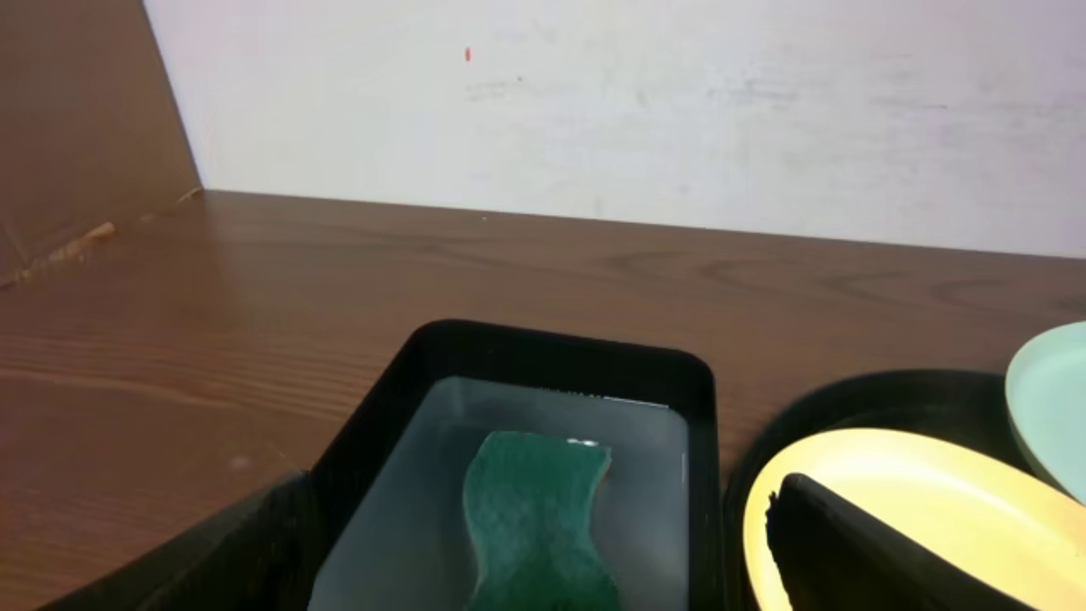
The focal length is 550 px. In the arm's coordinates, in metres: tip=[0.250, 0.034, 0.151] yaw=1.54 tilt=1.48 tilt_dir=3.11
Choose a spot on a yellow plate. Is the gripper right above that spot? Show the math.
Yellow plate: pixel (962, 503)
Going straight down, the gripper lands: below the image
Error right in the image ≈ 0.222 m
Error up in the image ≈ 0.128 m
Image right, in the arm's axes = (cos(yaw), sin(yaw)) = (cos(1.54), sin(1.54)) = (0.031, 1.000)
Image up, in the arm's axes = (-sin(yaw), cos(yaw)) = (-1.000, 0.031)
Move = error right · image right + error up · image up = 0.222 · (0.031, 1.000) + 0.128 · (-1.000, 0.031) = (-0.121, 0.226) m
Target = tip + move = (0.250, 0.034) + (-0.121, 0.226) = (0.129, 0.260) m
Distance to move = √((-0.121)² + 0.226²) = 0.256 m
Lined up (within 0.02 m)? 0.256 ≥ 0.02, so no
